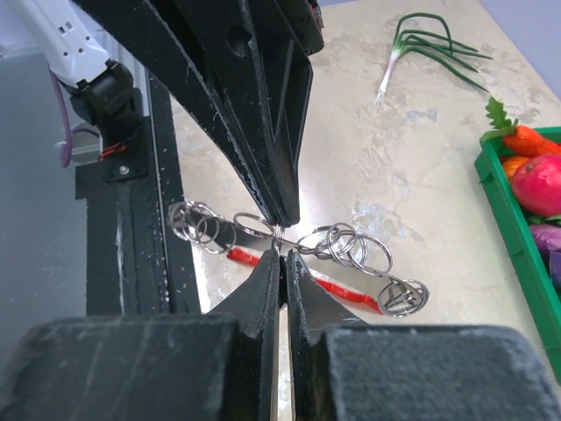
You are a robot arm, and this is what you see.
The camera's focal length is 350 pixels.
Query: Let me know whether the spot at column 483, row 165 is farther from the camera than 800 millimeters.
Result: nope
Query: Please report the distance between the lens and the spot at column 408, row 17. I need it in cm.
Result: 72.5 centimeters
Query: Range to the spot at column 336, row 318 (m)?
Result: 0.078 meters
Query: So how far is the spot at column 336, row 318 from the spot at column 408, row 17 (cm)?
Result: 82.3 centimeters
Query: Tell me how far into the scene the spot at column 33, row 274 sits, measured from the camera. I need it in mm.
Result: 488 millimeters
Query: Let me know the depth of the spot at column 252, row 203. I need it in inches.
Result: 21.5 inches
